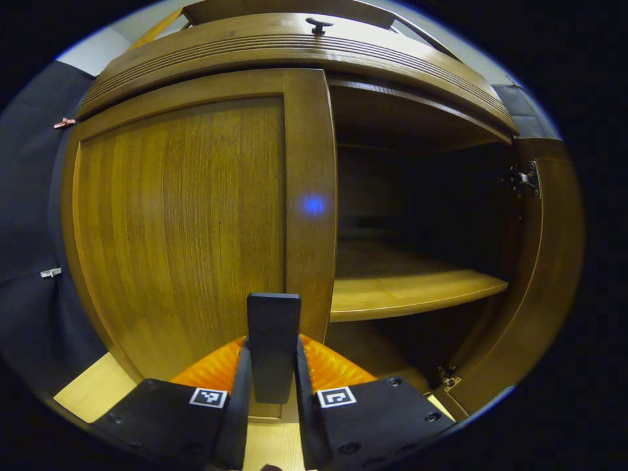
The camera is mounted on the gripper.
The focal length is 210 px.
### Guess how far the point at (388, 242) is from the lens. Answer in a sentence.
Seen from the camera, the point at (388, 242) lies at a depth of 19.1 inches.

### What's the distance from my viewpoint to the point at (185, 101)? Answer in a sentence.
From the lens, the point at (185, 101) is about 4.3 inches away.

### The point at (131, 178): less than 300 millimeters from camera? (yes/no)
yes

